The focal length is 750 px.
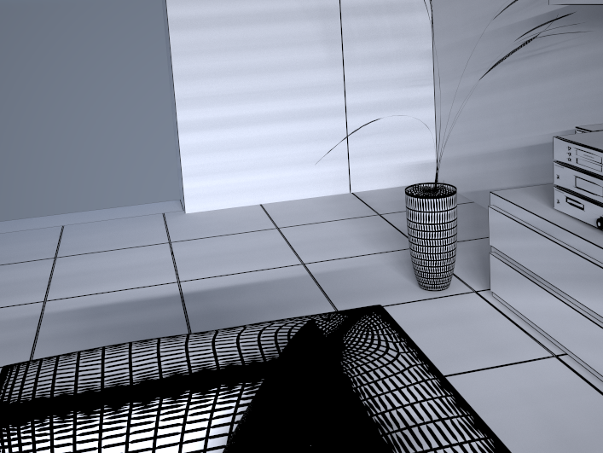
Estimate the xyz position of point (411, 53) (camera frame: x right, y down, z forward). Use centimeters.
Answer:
(71, -110, 472)

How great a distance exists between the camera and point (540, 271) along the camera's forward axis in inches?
109

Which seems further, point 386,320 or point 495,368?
point 495,368

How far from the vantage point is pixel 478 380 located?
2600 millimetres

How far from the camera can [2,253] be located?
414 cm

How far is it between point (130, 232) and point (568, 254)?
2.61 metres

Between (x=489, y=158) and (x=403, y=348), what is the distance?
9.19 feet

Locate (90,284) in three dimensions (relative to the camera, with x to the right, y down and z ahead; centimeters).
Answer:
(-100, 27, 363)

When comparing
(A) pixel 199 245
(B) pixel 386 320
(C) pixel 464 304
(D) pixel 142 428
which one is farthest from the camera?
(A) pixel 199 245

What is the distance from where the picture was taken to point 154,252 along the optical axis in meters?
4.01

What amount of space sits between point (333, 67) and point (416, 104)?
612 mm

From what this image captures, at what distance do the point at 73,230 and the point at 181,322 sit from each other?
1597 millimetres

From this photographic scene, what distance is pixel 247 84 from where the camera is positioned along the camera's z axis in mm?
4528

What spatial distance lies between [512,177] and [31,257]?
8.52 ft

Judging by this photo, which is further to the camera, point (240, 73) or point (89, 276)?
point (240, 73)

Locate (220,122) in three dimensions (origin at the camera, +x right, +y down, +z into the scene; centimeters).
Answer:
(-50, -63, 455)

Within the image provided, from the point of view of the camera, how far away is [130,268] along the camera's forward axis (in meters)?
3.81

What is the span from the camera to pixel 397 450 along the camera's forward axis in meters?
1.31

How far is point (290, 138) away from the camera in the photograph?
469 centimetres

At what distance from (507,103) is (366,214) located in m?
1.03

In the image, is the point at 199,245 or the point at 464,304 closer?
the point at 464,304

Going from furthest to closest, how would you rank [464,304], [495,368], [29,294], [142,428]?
[29,294], [464,304], [495,368], [142,428]

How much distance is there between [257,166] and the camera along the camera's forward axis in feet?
15.4
